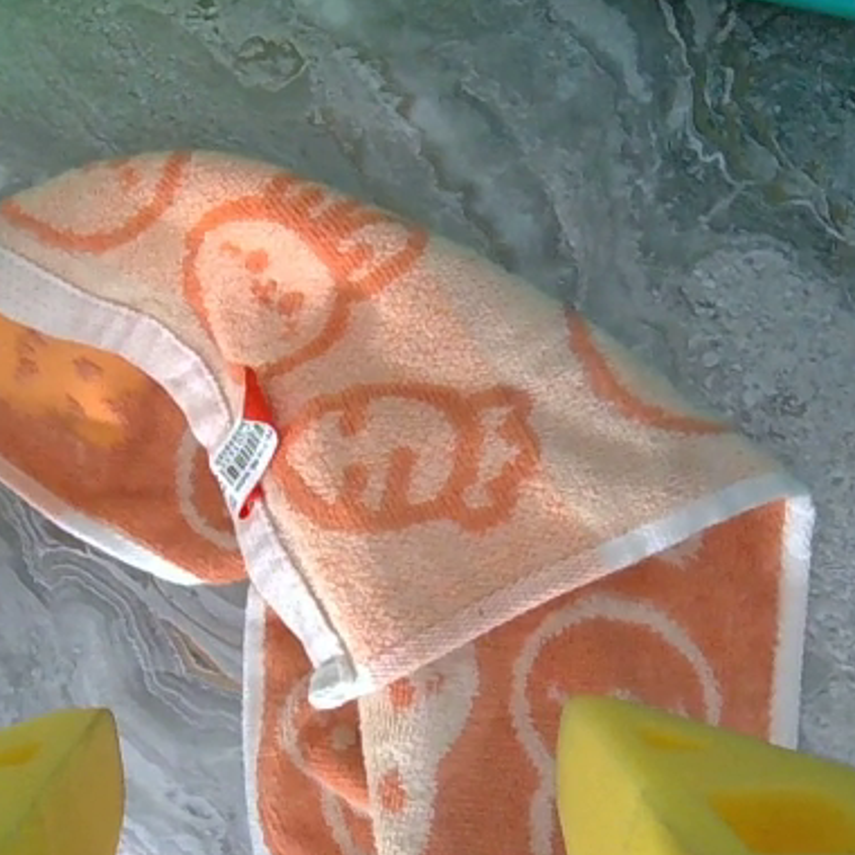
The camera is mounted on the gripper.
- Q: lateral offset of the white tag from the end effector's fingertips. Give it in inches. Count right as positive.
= -0.8
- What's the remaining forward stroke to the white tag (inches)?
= 4.8
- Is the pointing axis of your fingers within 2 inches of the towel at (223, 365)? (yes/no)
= Yes
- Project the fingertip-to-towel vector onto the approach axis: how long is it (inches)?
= 5.6
